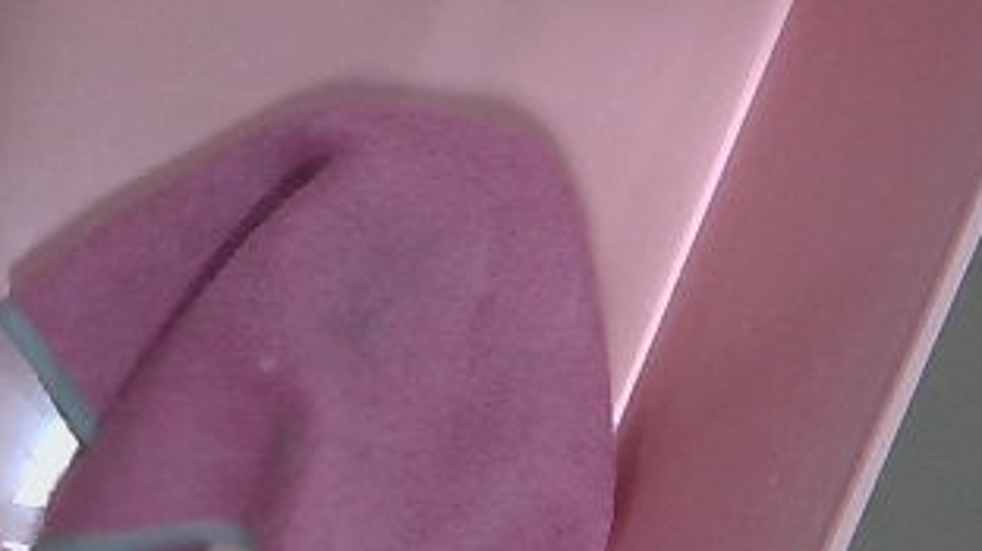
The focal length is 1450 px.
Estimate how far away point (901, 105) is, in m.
0.310
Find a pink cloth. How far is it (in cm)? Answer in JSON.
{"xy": [322, 360], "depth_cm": 33.5}
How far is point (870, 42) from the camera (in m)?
0.329
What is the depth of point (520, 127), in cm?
36.4
